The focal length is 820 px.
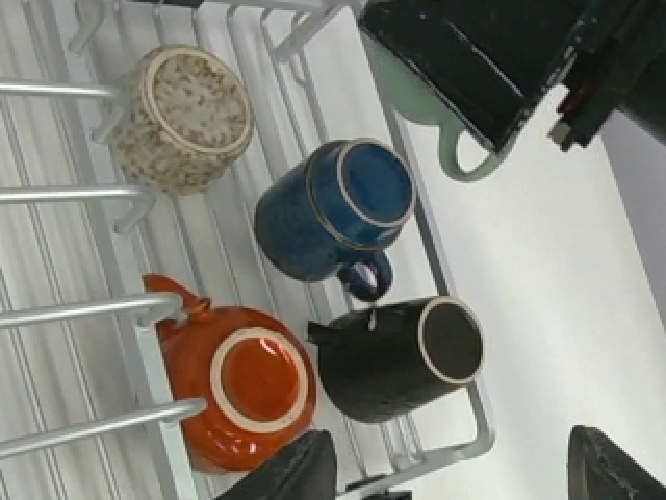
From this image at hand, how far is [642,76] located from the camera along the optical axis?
0.306 m

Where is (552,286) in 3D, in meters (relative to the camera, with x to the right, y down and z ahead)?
(0.192, 0.031, 0.698)

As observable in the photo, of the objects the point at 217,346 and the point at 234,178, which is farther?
the point at 234,178

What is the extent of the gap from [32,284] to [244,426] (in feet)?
0.486

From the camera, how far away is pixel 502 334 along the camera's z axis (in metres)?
0.643

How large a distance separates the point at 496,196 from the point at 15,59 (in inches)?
14.86

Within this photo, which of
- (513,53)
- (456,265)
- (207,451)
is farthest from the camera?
(456,265)

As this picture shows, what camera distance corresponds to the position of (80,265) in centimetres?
46.0

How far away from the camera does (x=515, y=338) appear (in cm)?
65.0

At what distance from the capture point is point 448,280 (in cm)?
48.9

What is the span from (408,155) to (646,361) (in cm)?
39.4

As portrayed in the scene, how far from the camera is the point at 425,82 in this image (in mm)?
325

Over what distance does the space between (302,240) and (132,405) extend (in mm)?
129

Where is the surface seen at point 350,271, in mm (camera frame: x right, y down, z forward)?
(11, 13, 486)

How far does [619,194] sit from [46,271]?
0.625 m

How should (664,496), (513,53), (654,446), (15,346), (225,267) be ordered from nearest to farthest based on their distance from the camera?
(664,496)
(513,53)
(15,346)
(225,267)
(654,446)

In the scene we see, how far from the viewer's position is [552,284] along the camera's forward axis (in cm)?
69.9

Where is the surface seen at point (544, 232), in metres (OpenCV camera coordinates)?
(0.189, -0.016, 0.716)

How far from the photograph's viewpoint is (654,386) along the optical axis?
0.745m

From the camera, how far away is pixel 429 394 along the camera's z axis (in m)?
0.437

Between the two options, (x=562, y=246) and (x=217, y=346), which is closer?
(x=217, y=346)

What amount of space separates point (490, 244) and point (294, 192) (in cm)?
26.9

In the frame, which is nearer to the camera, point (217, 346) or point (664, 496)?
point (664, 496)
